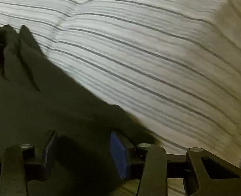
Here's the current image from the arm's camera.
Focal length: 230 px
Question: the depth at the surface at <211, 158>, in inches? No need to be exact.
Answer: 4

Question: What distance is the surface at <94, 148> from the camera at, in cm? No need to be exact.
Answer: 16

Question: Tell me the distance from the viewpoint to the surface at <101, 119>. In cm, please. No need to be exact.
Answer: 16

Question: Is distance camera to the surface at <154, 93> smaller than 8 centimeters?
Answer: No.

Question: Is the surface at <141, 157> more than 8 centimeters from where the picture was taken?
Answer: Yes.

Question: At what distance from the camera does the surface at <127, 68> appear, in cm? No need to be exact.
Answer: 20

